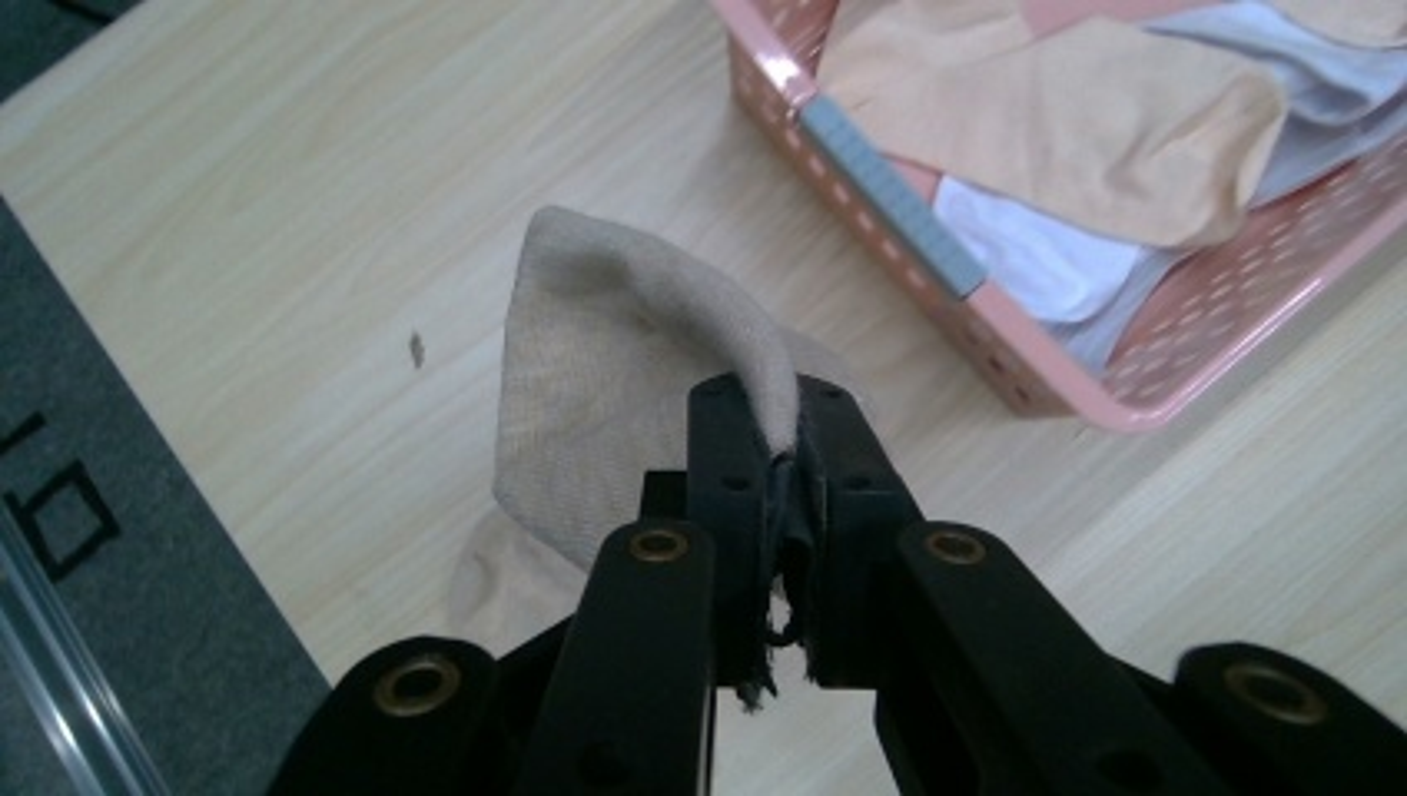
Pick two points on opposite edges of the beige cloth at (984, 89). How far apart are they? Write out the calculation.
Physical size ≈ 17.3 cm
Edge pixels: (831, 43), (1260, 172)
Apparent size = sqrt((1260 - 831)^2 + (172 - 43)^2) = 448 px
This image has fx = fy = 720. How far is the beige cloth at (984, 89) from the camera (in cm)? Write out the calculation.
Depth = focal length * physical size / apparent size = 720 * 17.3 / 448 = 27.8 cm
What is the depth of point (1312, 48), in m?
0.271
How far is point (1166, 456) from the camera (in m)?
0.292
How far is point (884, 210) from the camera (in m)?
0.224
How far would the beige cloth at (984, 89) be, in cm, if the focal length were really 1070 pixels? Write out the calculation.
Depth = focal length * physical size / apparent size = 1070 * 17.3 / 448 = 41.3 cm
